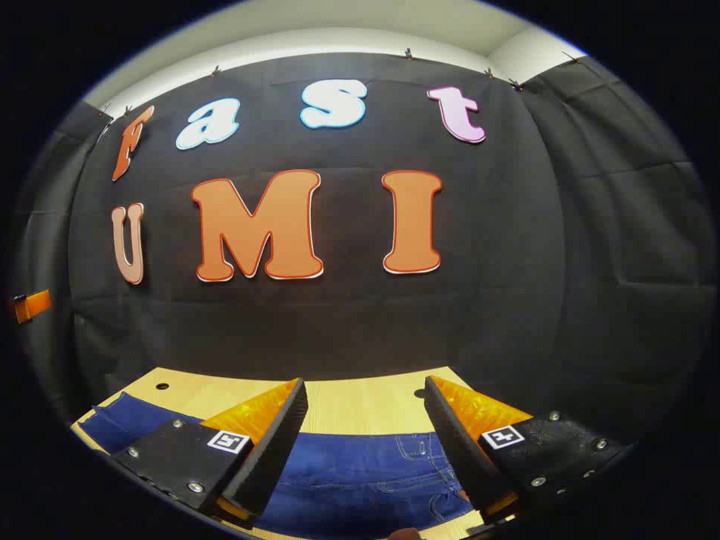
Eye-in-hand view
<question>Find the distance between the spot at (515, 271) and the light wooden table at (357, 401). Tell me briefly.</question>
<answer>About 58.2 cm, straight-line.</answer>
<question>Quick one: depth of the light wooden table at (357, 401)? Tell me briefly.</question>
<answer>49.1 cm or so.</answer>
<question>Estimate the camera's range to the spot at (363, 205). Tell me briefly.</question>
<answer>Close to 55.4 cm.</answer>
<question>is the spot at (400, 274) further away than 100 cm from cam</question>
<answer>no</answer>
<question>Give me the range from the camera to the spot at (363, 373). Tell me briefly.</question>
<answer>Approximately 59.8 cm.</answer>
